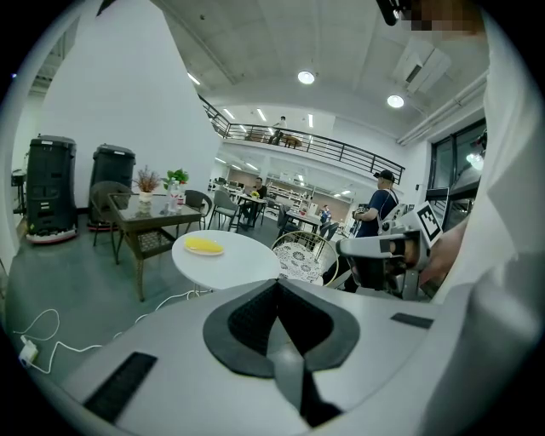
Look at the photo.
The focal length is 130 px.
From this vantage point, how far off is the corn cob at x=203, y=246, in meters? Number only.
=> 0.495
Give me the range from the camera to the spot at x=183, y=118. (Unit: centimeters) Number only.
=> 195.9
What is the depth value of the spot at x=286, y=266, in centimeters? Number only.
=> 94.7
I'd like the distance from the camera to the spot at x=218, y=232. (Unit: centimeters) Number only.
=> 75.7
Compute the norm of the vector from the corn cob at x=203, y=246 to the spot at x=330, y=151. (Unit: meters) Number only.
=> 5.216
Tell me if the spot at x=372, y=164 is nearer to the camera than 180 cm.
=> No.
